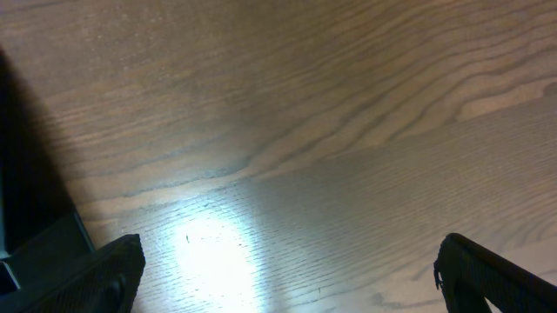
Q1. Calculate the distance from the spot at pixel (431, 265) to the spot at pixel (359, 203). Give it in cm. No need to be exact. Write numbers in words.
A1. thirteen centimetres

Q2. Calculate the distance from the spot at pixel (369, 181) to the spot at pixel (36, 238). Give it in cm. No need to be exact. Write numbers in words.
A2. thirty centimetres

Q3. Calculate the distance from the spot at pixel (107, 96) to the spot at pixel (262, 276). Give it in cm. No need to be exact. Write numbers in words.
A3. twenty-four centimetres

